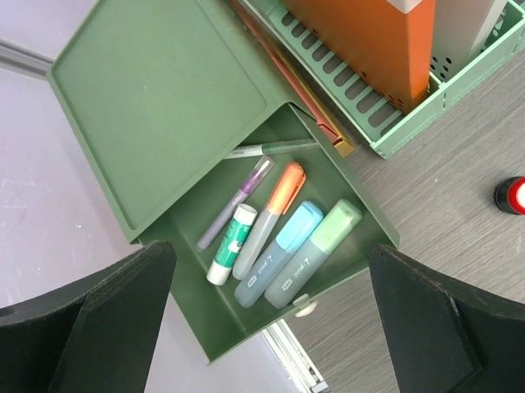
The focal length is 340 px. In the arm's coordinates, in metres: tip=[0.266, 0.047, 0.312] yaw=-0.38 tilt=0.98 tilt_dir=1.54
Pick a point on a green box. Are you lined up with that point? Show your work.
Green box: pixel (166, 95)
Spot straight below the gripper: (354, 234)
Error right in the picture ≈ -0.135 m
Error up in the picture ≈ 0.114 m
Picture right, in the arm's axes = (cos(yaw), sin(yaw)) = (cos(-0.38), sin(-0.38)) = (0.929, -0.371)
Picture up, in the arm's axes = (-sin(yaw), cos(yaw)) = (0.371, 0.929)
Move = error right × picture right + error up × picture up = -0.135 × (0.929, -0.371) + 0.114 × (0.371, 0.929) = (-0.083, 0.156) m
Target = tip + move = (0.266, 0.047) + (-0.083, 0.156) = (0.183, 0.203) m
Length of the move = √((-0.083)² + 0.156²) = 0.177 m
Lined up (within 0.02 m)? 0.177 ≥ 0.02, so no
